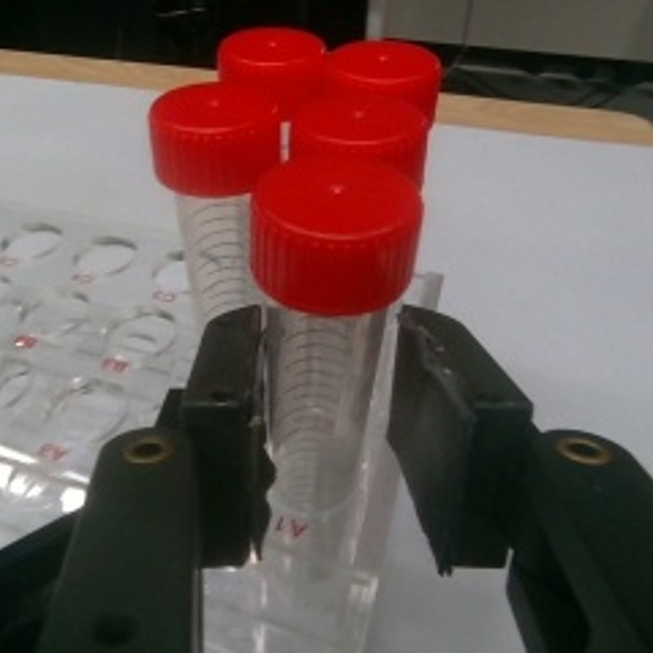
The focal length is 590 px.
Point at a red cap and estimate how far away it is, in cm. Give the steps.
Position in the image: (338, 210)
Endpoints: (336, 159), (336, 314)
Size in the image = 314 - 159 = 155 px
Physical size ≈ 1.7 cm
Distance from the camera = focal length * physical size / size in the image = 590 * 1.7 / 155 = 6.5 cm
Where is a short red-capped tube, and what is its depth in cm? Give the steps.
Position in the image: (371, 66)
Endpoints: (327, 58), (438, 86)
Size in the image = sqrt((438 - 327)^2 + (86 - 58)^2) = 114 px
Physical size ≈ 2.0 cm
Distance from the camera = focal length * physical size / size in the image = 590 * 2.0 / 114 = 10.4 cm
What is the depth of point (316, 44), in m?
0.111
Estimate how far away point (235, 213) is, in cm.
8.2
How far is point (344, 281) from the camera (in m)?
0.061
